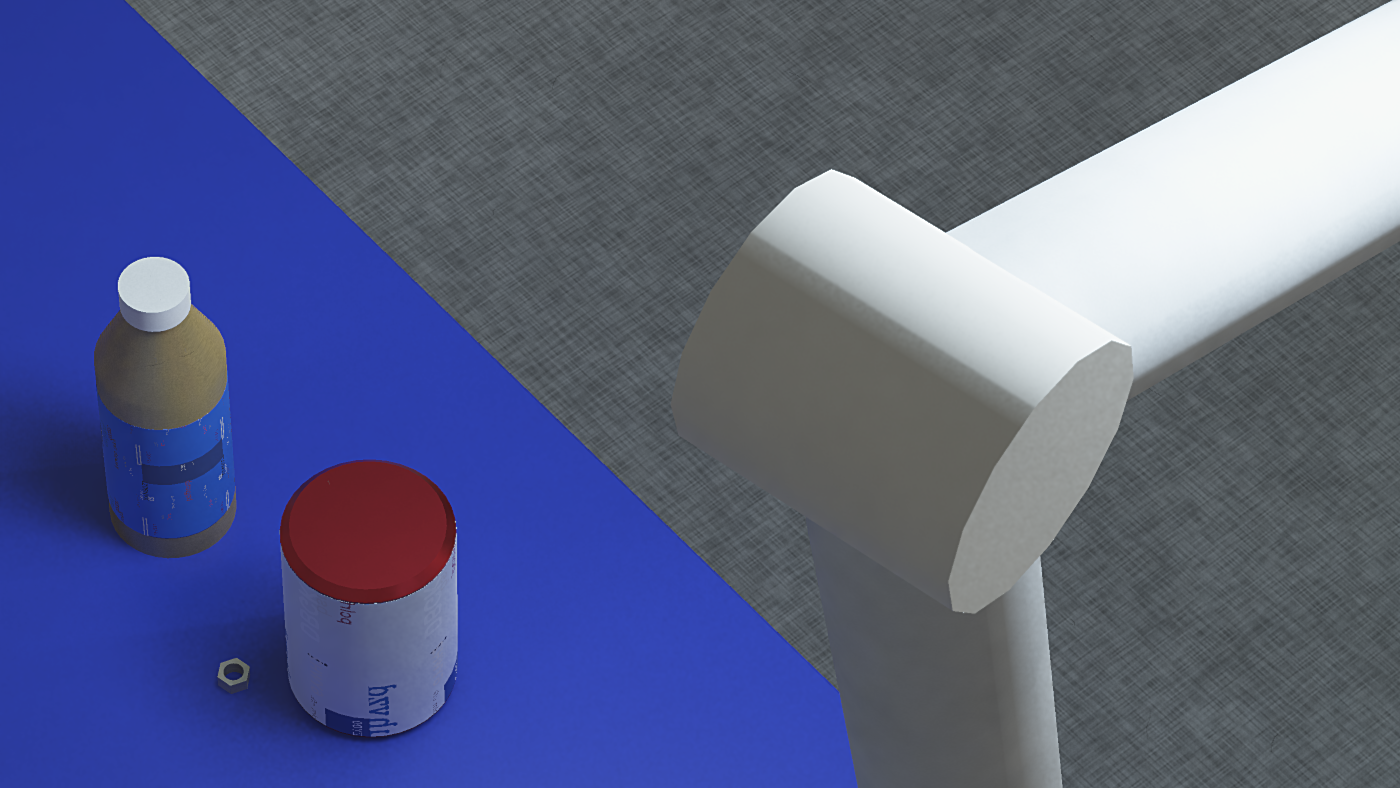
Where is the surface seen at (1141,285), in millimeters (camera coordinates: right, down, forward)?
(135, -33, 1482)

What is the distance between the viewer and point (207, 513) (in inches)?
84.07

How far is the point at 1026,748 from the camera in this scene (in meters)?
1.64

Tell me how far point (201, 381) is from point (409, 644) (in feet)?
0.47

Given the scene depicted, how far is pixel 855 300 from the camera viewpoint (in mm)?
1415

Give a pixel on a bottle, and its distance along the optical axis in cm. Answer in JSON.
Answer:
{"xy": [165, 416], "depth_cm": 206.9}

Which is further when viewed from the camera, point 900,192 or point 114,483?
point 900,192

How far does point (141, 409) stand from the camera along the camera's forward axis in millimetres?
2066

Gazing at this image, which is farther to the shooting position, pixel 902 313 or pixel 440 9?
pixel 440 9

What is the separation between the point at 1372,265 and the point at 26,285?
1429 millimetres

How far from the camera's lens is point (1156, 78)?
11.591 ft

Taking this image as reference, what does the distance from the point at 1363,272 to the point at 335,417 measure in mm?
1385

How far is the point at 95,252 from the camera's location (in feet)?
7.40

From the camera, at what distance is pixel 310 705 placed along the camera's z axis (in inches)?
82.37

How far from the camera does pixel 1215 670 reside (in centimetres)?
321.9

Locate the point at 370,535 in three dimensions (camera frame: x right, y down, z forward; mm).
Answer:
(-138, 59, 2028)

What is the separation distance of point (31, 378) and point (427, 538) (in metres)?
0.27

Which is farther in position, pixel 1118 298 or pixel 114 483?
pixel 114 483
